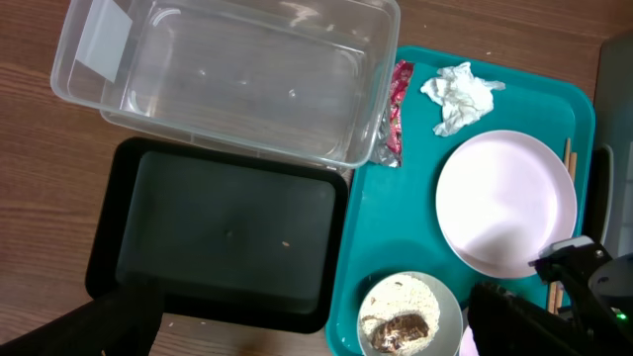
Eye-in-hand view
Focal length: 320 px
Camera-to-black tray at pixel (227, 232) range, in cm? About 39.6 centimeters from the camera.
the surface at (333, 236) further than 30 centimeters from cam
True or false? true
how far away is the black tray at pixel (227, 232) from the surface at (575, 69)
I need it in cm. About 52.8 centimeters apart.
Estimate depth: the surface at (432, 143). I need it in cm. About 42.3 centimeters from the camera.
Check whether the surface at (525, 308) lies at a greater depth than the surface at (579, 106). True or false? false
